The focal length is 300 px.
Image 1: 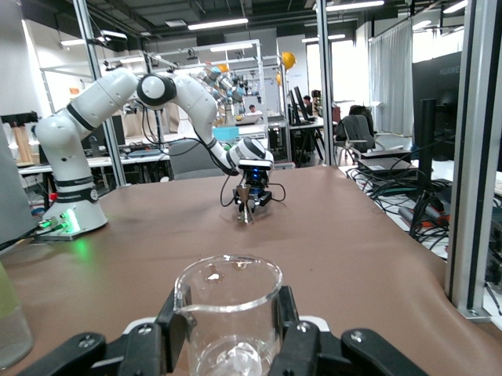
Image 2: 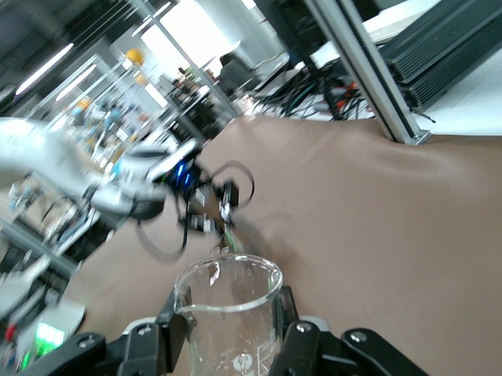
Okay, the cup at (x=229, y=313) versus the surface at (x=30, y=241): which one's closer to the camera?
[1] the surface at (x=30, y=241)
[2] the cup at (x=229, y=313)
2
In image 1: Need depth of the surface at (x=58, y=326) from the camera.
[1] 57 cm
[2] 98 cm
1
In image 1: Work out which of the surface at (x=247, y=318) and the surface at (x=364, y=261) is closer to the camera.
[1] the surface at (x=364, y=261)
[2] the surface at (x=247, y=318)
2
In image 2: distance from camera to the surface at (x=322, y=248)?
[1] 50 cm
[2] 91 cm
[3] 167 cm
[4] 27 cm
1
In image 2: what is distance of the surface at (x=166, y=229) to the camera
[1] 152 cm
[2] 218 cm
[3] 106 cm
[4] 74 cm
3
